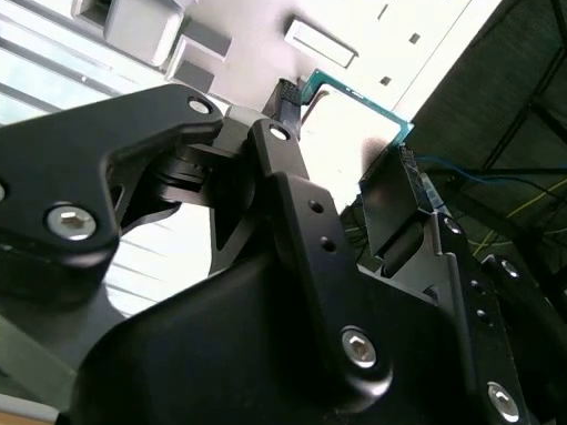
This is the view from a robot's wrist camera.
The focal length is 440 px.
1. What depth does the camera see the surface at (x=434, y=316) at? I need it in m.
0.093 metres.
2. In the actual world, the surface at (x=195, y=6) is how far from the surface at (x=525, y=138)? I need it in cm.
124.2 centimetres.
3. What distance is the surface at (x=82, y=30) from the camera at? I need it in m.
0.348 metres.
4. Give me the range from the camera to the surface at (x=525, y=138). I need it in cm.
128.2 centimetres.
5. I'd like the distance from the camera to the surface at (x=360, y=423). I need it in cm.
6.5 centimetres.
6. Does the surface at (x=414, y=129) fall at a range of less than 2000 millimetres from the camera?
Yes.
